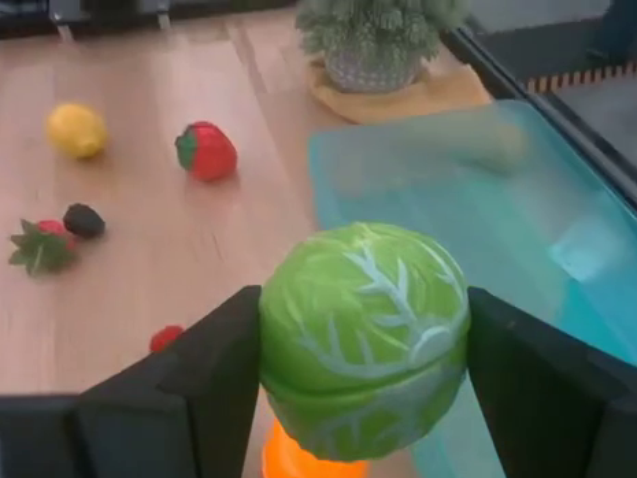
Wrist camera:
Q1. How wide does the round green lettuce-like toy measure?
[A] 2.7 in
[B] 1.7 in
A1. B

